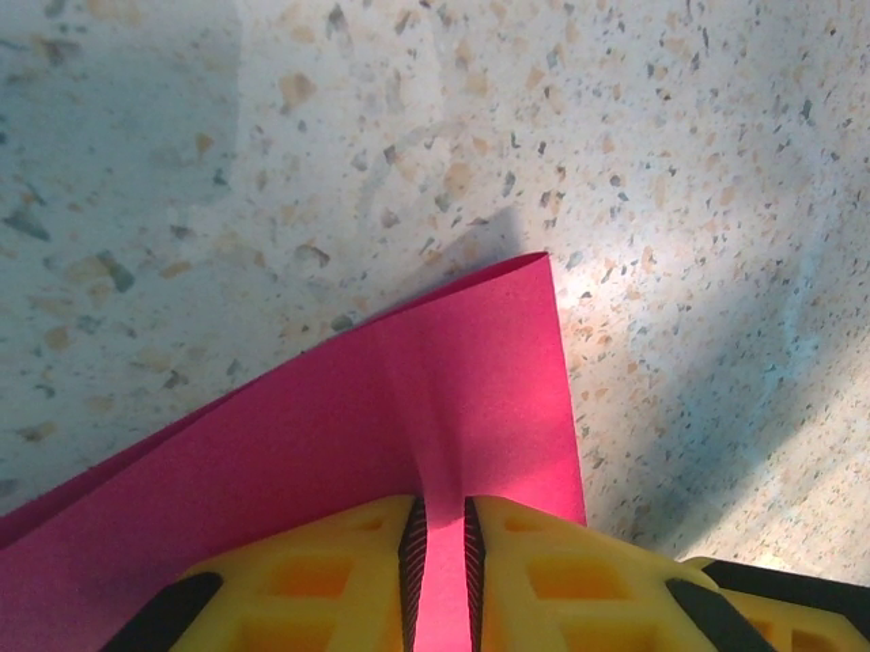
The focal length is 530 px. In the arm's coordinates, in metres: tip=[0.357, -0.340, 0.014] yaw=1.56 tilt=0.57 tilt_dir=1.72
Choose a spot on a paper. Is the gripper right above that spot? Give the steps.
Paper: at (439, 401)
Going straight down, the gripper lands at: (441, 518)
Error right in the picture ≈ 0.000 m
Error up in the picture ≈ 0.024 m
Picture right, in the arm's axes = (cos(yaw), sin(yaw)) = (cos(1.56), sin(1.56)) = (0.011, 1.000)
Picture up, in the arm's axes = (-sin(yaw), cos(yaw)) = (-1.000, 0.011)
Move = error right * picture right + error up * picture up = 0.000 * (0.011, 1.000) + 0.024 * (-1.000, 0.011) = (-0.024, 0.000) m
Target = tip + move = (0.357, -0.340) + (-0.024, 0.000) = (0.333, -0.340) m
Distance to move = sqrt((-0.024)^2 + 0.000^2) = 0.024 m
Lined up (within 0.02 m)? 0.024 >= 0.02, so no
